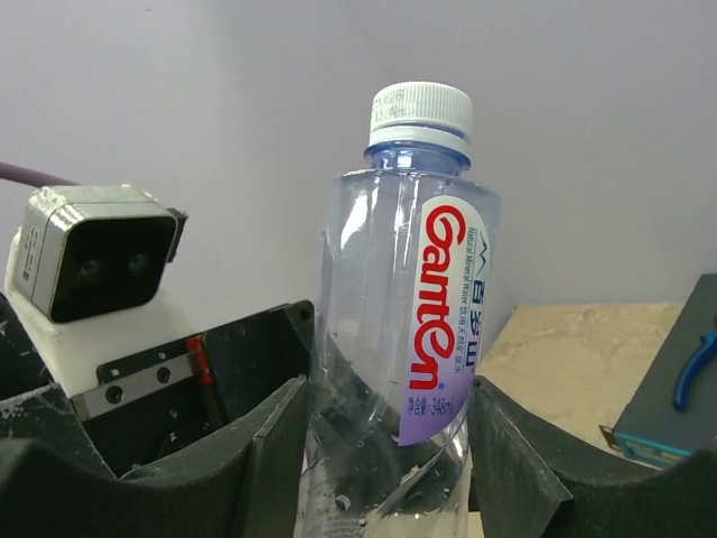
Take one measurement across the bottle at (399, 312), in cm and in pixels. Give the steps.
True span: about 4.4 cm
Opposite edges: (318, 304), (481, 322)
Apparent span = sqrt((481 - 318)^2 + (322 - 304)^2) = 164 px
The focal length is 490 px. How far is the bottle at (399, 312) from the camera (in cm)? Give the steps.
Depth = focal length * true span / apparent span = 490 * 4.4 / 164 = 13.1 cm
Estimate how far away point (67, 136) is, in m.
0.511
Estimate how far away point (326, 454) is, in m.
0.127
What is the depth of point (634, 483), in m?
0.044
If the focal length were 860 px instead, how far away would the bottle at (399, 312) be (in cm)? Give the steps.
Depth = focal length * true span / apparent span = 860 * 4.4 / 164 = 23.1 cm
